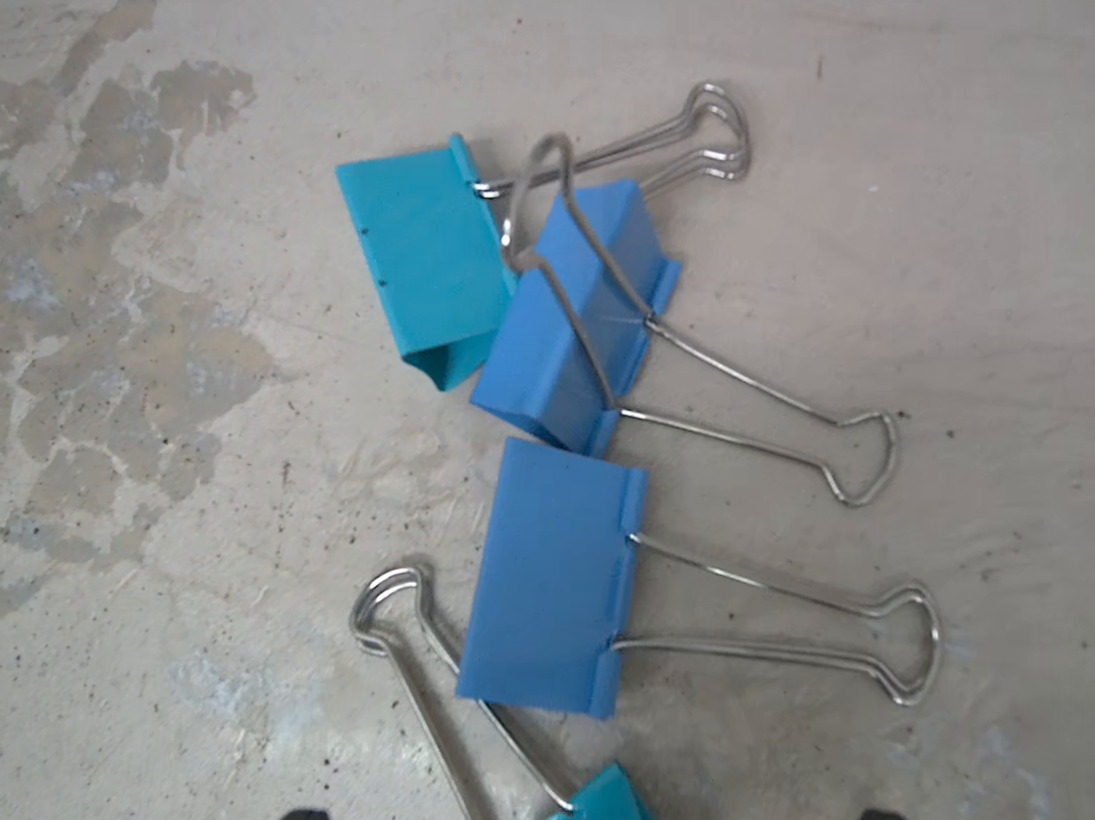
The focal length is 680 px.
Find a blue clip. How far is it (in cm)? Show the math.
Position in the image: (431, 244)
Opposite edges: (375, 283), (499, 241)
Span in pixels = sqrt((499 - 375)**2 + (283 - 241)**2) = 131 px
Actual span ~ 3.0 cm
Distance from the camera = focal length * actual span / span in pixels = 680 * 3.0 / 131 = 15.6 cm
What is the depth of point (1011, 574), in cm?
14.2
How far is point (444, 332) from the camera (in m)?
0.153
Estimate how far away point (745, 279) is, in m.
0.165
